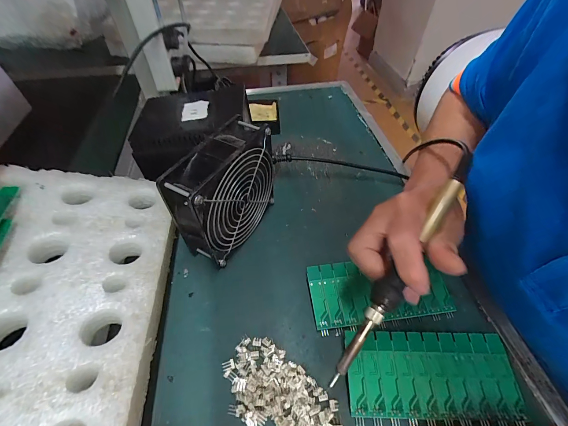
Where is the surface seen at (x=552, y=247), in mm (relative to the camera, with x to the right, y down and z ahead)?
(189, 24, 189)

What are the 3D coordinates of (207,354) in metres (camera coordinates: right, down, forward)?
(-0.070, 0.130, 0.246)

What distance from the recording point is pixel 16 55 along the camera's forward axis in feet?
2.341

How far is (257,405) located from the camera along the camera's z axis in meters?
0.212

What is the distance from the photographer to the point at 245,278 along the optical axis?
0.293 m

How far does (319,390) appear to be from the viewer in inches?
8.81

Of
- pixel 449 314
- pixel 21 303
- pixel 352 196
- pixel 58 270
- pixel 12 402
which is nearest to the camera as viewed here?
pixel 12 402

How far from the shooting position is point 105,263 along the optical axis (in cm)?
23.6

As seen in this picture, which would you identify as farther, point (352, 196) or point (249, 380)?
point (352, 196)

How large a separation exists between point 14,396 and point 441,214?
0.309 meters

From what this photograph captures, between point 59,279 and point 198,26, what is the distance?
0.602 metres

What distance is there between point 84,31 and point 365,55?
228.5cm

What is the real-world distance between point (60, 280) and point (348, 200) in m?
0.318

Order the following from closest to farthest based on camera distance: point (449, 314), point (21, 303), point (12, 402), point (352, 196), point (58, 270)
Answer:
point (12, 402)
point (21, 303)
point (58, 270)
point (449, 314)
point (352, 196)

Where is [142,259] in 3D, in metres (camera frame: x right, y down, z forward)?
(-0.129, 0.042, 0.246)

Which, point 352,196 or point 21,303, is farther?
point 352,196

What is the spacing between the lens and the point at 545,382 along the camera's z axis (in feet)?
0.755

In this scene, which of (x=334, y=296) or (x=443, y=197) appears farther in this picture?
(x=334, y=296)

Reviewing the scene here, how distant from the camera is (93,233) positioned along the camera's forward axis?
25.2 cm

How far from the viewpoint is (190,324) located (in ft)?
0.865

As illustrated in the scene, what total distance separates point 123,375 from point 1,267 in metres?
0.137

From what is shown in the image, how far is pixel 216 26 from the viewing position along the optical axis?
58.6cm
